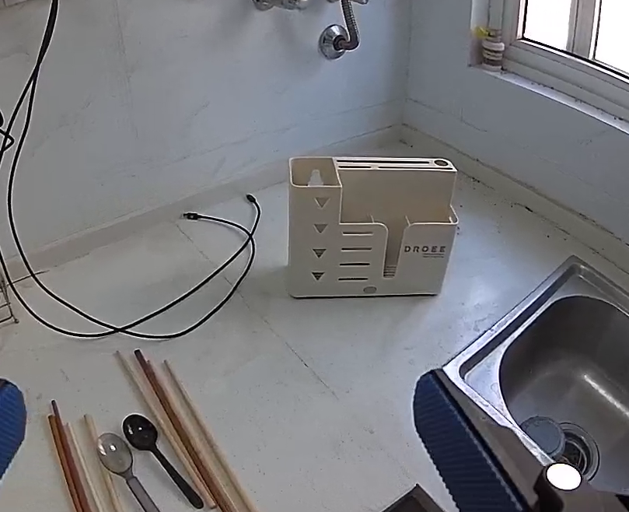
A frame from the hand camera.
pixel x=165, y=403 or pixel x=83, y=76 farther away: Pixel x=83, y=76
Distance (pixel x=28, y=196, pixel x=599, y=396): 951 millimeters
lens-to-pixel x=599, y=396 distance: 673 millimeters
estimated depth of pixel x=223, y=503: 400 millimeters
